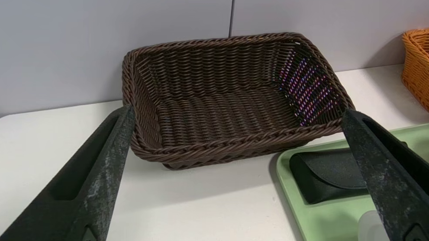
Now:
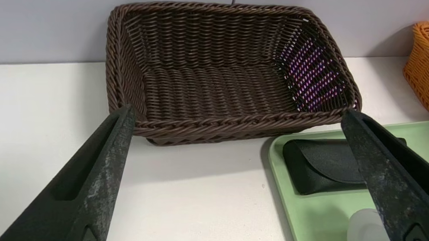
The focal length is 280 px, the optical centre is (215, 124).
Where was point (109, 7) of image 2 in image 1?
[121, 53]
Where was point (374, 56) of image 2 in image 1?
[371, 66]
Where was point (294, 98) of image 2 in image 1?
[296, 114]
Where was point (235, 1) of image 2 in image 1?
[231, 34]
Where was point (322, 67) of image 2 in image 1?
[317, 83]
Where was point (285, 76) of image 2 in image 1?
[286, 95]
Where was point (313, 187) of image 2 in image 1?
[320, 196]
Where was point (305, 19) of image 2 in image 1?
[297, 42]
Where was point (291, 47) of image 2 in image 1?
[288, 68]
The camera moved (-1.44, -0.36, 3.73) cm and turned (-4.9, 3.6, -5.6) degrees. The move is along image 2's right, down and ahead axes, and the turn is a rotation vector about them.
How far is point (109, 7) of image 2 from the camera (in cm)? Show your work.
Match in image 1: (121, 53)
Lens distortion: small
Corrected for the turn = (121, 53) rotated by (4.9, -3.6, 5.6) degrees = (107, 15)
Shift in y = 15 − 7 = 8 px, too small to triangulate
Estimated depth ≈ 36.6 cm
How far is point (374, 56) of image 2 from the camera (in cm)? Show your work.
Match in image 1: (371, 66)
Lens distortion: small
Corrected for the turn = (371, 66) rotated by (4.9, -3.6, 5.6) degrees = (357, 58)
Shift in x = 357 − 374 = -17 px
Pixels from centre = 357 − 215 = 142 px
Depth = (focal length × move right − pixels from centre × move ahead) / shift = (280 × (-1.44) − 142 × 3.73) / (-17) = (-403.2 − 529.66) / (-17) = -932.86 / (-17) = 54.9 cm
